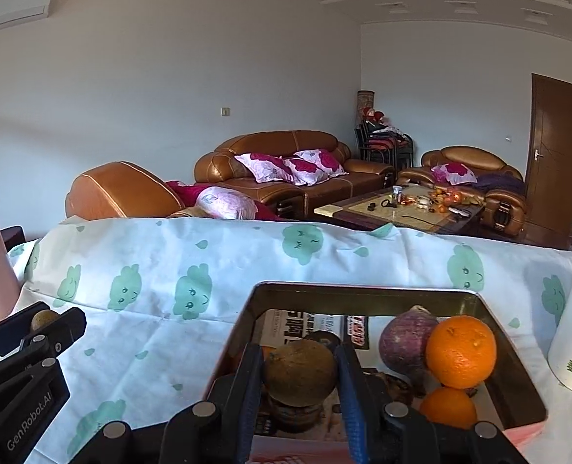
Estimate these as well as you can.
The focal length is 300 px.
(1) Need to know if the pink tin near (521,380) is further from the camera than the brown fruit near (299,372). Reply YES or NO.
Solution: YES
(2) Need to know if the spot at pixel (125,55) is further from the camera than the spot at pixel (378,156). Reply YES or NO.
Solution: NO
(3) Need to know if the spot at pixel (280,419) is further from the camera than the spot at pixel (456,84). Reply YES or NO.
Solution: NO
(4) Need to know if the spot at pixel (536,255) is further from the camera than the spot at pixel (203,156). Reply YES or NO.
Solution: NO
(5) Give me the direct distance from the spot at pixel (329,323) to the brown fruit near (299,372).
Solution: 0.163 m
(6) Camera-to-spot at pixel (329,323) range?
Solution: 0.256 m
